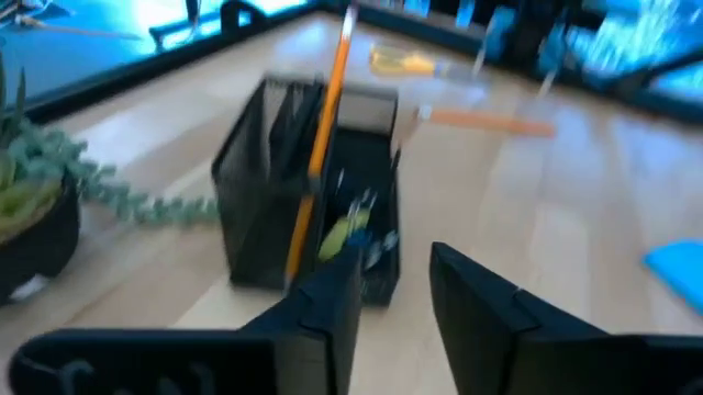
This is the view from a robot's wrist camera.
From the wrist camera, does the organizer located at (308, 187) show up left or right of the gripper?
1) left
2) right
1
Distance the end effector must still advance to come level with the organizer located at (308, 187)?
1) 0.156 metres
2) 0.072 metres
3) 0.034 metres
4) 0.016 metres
2
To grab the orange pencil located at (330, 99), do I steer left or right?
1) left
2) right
1
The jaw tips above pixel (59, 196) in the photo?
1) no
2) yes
1
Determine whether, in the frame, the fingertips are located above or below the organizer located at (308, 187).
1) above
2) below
2
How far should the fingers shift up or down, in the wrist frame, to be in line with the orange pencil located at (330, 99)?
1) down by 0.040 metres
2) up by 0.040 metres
2
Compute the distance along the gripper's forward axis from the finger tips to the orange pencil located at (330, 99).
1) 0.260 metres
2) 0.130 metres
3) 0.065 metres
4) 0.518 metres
2
